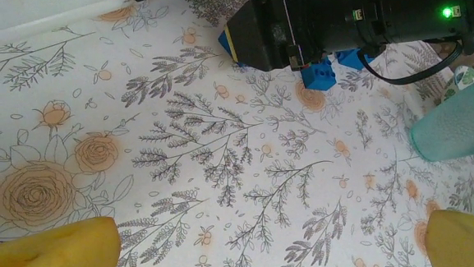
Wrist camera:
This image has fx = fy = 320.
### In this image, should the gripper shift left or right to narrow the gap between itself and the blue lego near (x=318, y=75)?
right

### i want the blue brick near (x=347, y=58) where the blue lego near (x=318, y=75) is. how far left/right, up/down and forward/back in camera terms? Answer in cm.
left by 4.7, down by 2.9, back by 5.8

